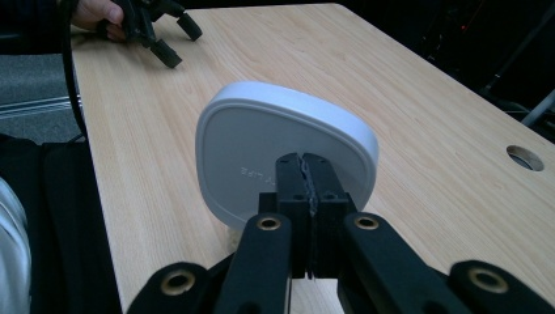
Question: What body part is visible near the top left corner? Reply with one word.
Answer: Hand

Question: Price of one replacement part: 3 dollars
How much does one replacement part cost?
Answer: One replacement part costs 3 dollars.

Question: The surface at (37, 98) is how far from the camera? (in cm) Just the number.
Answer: 131.3

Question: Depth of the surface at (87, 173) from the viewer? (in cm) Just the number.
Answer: 33.7

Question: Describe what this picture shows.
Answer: A black gripper holds a pale, rounded lid-like object above a light wooden table, with a person's hand and another black device at the top left.

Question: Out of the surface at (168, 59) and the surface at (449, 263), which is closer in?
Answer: surface at (449, 263)

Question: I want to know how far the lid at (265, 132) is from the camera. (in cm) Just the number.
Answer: 12.3

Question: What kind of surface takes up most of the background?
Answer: A light wood-grain tabletop

